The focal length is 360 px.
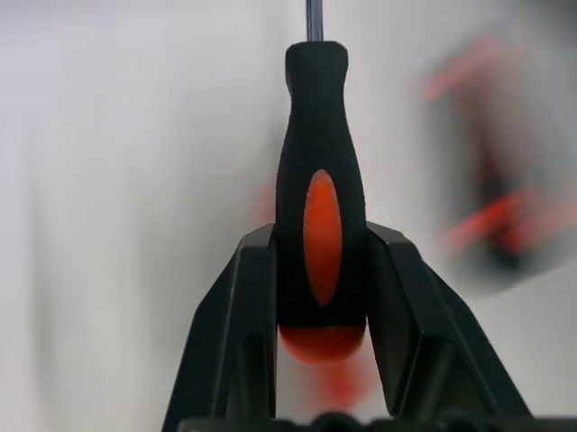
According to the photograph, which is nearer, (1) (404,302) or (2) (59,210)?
(1) (404,302)

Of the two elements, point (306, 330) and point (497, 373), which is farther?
point (306, 330)

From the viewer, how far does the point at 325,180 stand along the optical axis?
0.265 ft

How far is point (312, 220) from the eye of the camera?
3.13 inches

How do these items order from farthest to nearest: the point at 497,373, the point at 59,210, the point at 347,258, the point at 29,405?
the point at 59,210 > the point at 29,405 > the point at 347,258 > the point at 497,373

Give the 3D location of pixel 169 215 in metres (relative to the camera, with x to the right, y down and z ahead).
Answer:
(-0.052, 0.000, 0.154)

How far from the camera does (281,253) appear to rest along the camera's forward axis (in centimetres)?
8.0

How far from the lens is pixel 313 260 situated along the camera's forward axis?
0.079 meters

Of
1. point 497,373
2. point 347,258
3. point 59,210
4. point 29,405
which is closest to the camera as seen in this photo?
point 497,373

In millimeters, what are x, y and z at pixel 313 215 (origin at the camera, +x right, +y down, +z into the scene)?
(6, 0, 80)

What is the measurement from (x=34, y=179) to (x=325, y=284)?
0.148m

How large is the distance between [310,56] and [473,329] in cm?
7.1

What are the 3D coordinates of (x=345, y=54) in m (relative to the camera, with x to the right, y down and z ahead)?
(0.015, -0.042, 0.090)

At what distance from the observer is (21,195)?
0.153m

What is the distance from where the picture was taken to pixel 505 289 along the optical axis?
15.0cm

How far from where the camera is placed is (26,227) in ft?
0.485

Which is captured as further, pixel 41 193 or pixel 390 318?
pixel 41 193

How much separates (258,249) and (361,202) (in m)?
0.027

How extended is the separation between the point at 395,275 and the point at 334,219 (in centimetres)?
2.0

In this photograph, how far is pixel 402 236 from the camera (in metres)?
0.079

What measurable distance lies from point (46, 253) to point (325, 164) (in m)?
0.128

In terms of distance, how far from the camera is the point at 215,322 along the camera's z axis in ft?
0.203

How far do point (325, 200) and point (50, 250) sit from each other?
126 mm
